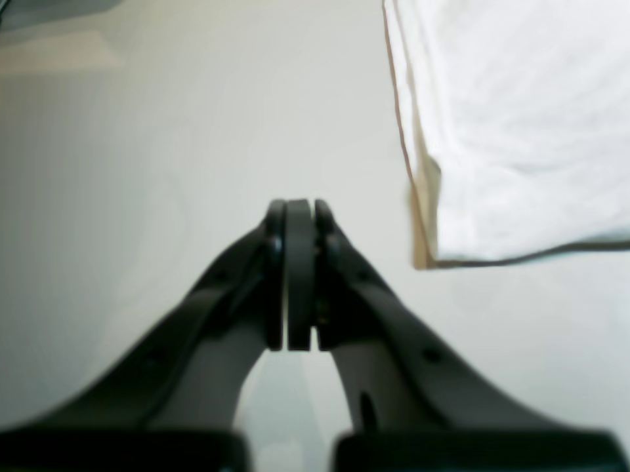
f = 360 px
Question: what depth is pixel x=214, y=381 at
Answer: 72 mm

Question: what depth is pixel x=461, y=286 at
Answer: 169 mm

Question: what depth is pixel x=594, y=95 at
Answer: 183 mm

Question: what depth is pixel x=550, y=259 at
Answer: 162 mm

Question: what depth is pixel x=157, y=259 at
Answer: 235 mm

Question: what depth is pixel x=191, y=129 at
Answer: 272 mm

